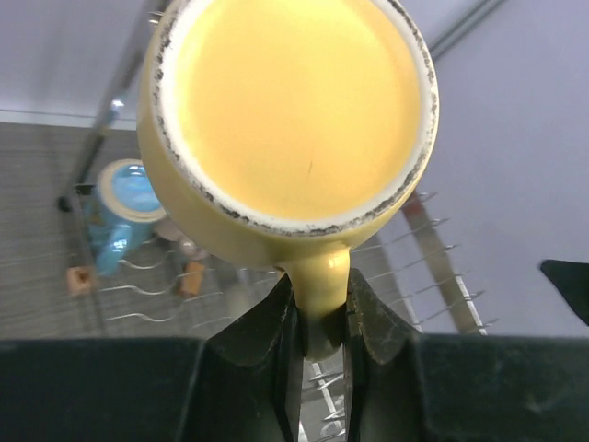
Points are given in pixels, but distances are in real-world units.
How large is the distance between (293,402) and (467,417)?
72mm

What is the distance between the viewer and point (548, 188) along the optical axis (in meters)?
0.694

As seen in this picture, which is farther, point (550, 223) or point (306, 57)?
point (550, 223)

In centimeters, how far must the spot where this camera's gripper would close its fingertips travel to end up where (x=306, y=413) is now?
58.5

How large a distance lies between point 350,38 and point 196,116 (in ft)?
0.141

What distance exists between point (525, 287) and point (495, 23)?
0.519 m

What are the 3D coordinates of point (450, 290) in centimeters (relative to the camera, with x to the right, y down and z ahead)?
(16.8, 7.4, 41.3)

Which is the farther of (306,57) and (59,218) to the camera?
(59,218)

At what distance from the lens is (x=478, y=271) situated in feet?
2.656

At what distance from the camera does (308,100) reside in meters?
0.096

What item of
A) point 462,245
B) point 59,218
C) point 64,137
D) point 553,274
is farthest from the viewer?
point 462,245

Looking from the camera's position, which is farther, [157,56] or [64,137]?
[64,137]

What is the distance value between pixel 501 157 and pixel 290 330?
2.599 feet

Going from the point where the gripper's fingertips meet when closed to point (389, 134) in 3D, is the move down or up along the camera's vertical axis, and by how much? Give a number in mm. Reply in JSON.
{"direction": "up", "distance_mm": 40}

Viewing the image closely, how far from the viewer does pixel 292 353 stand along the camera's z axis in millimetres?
92

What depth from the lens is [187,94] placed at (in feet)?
0.303

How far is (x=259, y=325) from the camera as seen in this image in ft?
0.290

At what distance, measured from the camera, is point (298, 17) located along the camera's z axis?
0.320ft

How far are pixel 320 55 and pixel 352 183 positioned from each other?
3.3 cm

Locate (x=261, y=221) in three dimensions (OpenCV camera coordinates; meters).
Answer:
(-0.007, 0.000, 0.090)

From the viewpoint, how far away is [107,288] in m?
0.572

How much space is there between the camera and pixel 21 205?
1.840ft

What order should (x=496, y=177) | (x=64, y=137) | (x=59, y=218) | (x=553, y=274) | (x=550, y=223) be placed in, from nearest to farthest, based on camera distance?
(x=553, y=274)
(x=59, y=218)
(x=64, y=137)
(x=550, y=223)
(x=496, y=177)

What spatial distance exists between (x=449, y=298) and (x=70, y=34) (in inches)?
22.70

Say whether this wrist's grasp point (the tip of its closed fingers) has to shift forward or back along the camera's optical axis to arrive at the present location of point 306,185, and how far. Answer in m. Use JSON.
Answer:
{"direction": "back", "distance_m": 0.056}

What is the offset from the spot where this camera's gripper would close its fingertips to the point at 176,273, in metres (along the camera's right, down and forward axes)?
(-0.193, 0.063, 0.489)

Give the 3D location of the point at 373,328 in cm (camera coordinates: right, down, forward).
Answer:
(1.7, 2.3, 8.5)
